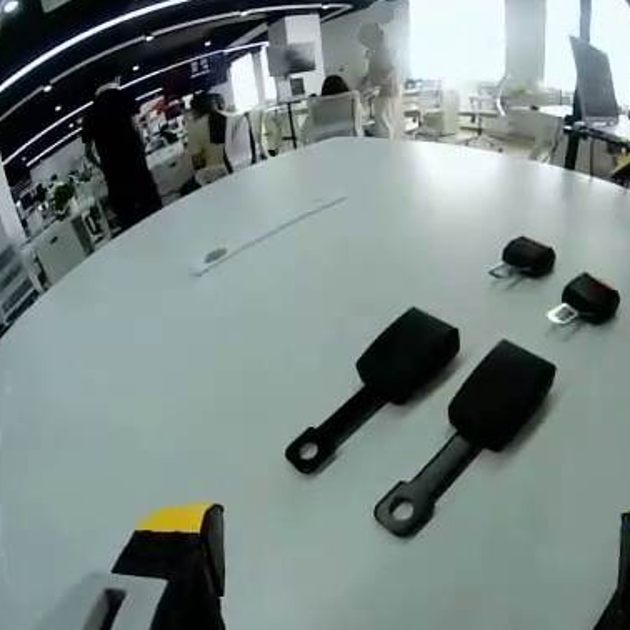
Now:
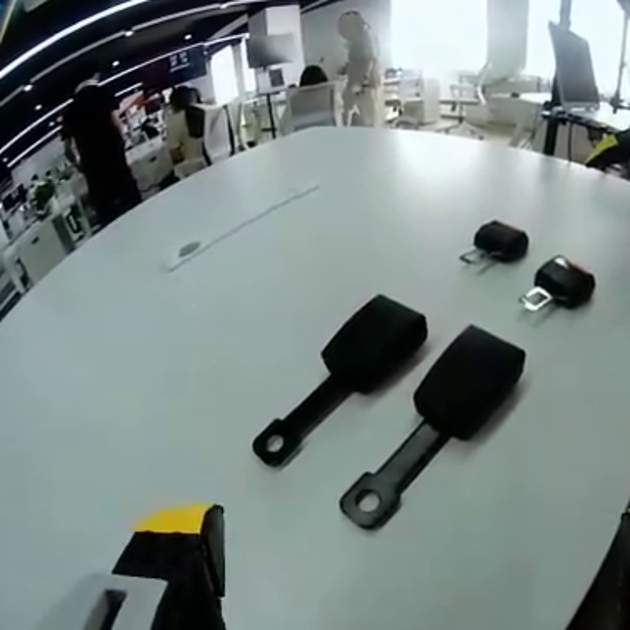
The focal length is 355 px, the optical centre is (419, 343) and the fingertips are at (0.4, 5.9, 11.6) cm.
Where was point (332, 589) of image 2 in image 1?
[363, 594]
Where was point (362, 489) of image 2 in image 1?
[396, 497]
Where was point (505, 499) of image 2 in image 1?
[535, 509]
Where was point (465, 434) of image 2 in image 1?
[498, 445]
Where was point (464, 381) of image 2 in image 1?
[497, 394]
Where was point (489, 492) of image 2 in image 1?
[519, 502]
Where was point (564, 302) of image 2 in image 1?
[590, 318]
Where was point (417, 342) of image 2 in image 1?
[450, 355]
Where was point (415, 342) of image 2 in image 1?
[448, 355]
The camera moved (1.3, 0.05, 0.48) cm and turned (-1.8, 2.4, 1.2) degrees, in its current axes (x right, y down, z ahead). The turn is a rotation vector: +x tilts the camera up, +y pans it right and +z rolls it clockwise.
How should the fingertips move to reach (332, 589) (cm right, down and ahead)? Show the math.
In image 1: (363, 594)
Lens distortion: too large to triangulate
Estimated depth ≈ 15.5 cm
Right of the camera ≈ -4.7 cm
Down from the camera ≈ 13.3 cm
From the fingertips = (right, down, depth) - fingertips = (-4.7, 13.3, 15.5) - (0.4, 5.9, 11.6) = (-5.1, 7.4, 3.9) cm
If I closed now, would that point be between the fingertips? no
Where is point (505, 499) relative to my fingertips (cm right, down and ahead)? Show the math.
In image 1: (535, 509)
Lens distortion: too large to triangulate
Estimated depth ≈ 19.3 cm
Right of the camera ≈ 5.1 cm
Down from the camera ≈ 9.3 cm
From the fingertips = (right, down, depth) - fingertips = (5.1, 9.3, 19.3) - (0.4, 5.9, 11.6) = (4.7, 3.4, 7.7) cm
If I closed now, would that point be between the fingertips? no
